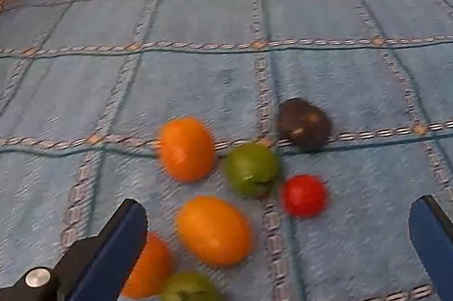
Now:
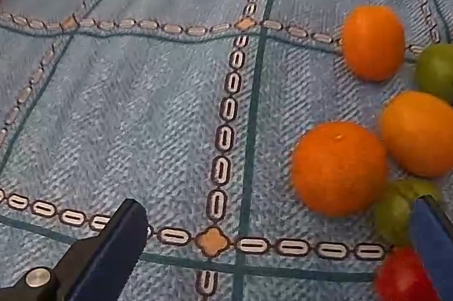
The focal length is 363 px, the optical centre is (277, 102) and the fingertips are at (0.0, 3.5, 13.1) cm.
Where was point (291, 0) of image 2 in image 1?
[137, 109]
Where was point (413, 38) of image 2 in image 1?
[239, 133]
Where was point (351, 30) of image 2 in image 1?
[164, 143]
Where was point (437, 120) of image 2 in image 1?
[214, 223]
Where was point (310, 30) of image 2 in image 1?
[145, 138]
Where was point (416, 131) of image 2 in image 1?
[200, 232]
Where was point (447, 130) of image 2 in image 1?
[224, 230]
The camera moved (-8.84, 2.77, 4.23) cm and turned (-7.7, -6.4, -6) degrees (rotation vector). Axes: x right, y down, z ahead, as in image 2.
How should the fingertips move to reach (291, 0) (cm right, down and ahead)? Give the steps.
Match in image 1: (137, 109)
Lens distortion: too large to triangulate
Depth ≈ 24.1 cm
Right of the camera = (x - centre x) × depth / focal length = (291 - 277) × 24.1 / 363 = 0.9 cm
Down from the camera = (y - centre y) × depth / focal length = (0 - 102) × 24.1 / 363 = -6.8 cm
From the fingertips = (right, down, depth) - fingertips = (0.9, -6.8, 24.1) - (0.0, 3.5, 13.1) = (0.9, -10.3, 11.0) cm
Between the fingers? no
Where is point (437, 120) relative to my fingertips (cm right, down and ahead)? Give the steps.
Match in image 1: (214, 223)
Lens distortion: too large to triangulate
Depth ≈ 15.0 cm
Right of the camera ≈ 7.1 cm
Down from the camera ≈ 0.8 cm
From the fingertips = (right, down, depth) - fingertips = (7.1, 0.8, 15.0) - (0.0, 3.5, 13.1) = (7.1, -2.7, 1.9) cm
Between the fingers? no
